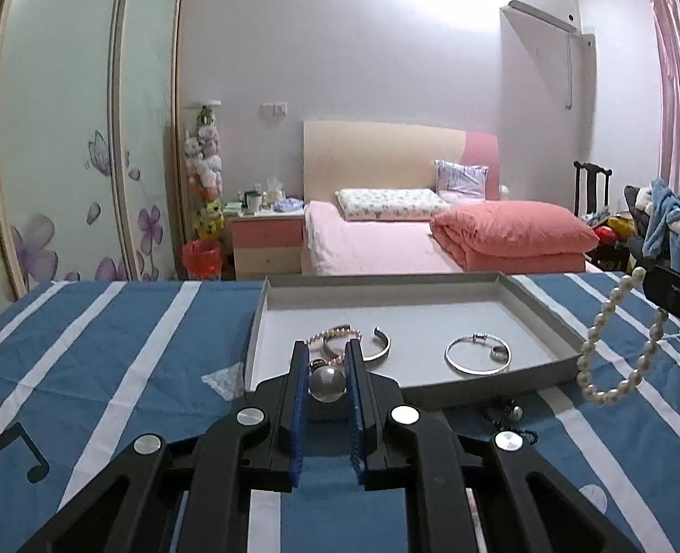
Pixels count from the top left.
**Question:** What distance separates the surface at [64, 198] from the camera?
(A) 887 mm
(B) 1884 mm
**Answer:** A

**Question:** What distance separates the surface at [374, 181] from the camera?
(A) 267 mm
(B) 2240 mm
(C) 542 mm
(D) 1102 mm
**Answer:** B

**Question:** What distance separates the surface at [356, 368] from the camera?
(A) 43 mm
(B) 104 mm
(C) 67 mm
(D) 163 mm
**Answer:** B

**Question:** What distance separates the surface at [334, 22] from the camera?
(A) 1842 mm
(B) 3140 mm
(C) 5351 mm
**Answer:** A

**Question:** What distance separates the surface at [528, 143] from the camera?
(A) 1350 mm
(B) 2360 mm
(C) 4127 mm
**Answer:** B

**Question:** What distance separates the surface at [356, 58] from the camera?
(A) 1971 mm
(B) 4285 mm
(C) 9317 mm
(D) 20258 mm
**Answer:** A

